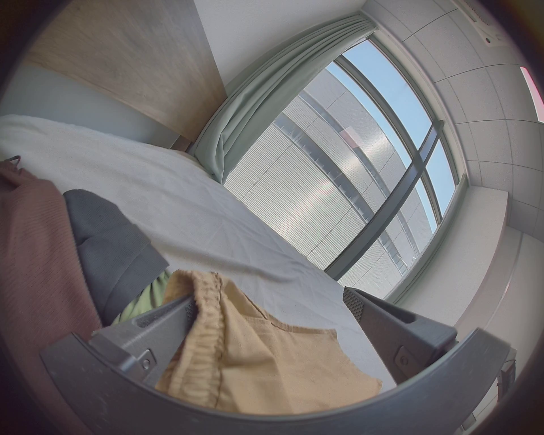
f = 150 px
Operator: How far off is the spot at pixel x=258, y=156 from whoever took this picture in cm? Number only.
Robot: 101.3
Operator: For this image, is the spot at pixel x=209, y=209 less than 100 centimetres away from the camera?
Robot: Yes.
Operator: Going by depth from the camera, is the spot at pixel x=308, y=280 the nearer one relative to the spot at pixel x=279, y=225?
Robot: Yes.
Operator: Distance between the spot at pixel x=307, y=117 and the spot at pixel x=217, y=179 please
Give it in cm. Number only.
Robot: 85.0
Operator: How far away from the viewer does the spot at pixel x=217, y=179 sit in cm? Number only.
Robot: 89.2
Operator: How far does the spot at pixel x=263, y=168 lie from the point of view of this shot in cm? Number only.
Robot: 106.3
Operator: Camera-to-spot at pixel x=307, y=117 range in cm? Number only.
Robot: 101.7
